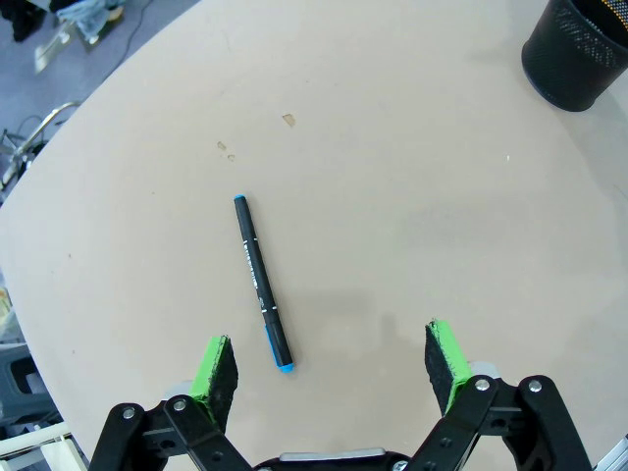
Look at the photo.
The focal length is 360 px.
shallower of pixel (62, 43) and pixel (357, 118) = Pixel (357, 118).
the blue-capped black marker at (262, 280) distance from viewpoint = 24.4 cm.
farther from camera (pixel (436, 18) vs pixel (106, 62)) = Pixel (106, 62).
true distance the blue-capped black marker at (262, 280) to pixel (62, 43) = 221.3 cm.
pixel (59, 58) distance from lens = 144.6 cm.
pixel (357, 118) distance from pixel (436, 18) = 12.5 cm.
